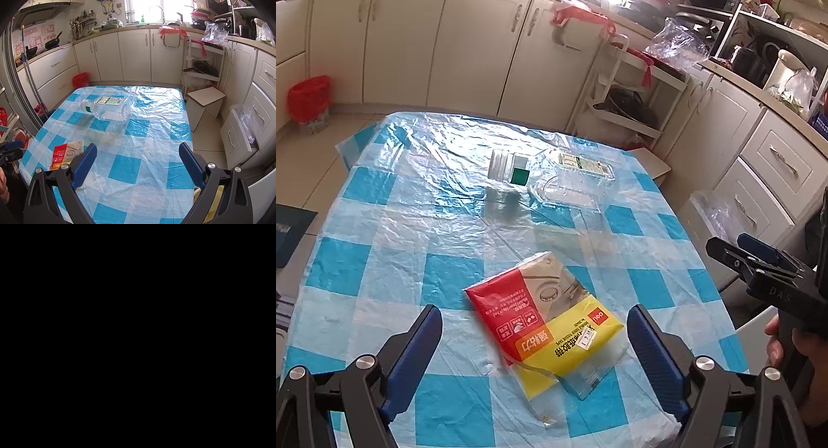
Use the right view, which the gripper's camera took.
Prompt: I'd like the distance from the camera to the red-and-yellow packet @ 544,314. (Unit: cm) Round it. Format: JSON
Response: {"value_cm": 22}

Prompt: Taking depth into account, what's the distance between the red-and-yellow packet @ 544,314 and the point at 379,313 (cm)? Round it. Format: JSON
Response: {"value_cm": 14}

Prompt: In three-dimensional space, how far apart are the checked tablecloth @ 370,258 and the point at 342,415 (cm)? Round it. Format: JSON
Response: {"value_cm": 14}

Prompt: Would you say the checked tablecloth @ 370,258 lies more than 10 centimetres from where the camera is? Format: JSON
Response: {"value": true}

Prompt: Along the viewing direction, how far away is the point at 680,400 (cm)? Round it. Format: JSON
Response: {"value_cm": 6}

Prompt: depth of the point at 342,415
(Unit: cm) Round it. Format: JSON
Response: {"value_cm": 10}

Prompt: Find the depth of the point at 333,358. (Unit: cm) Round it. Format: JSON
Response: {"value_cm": 13}

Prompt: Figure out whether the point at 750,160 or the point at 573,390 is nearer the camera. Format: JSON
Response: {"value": "point at 573,390"}

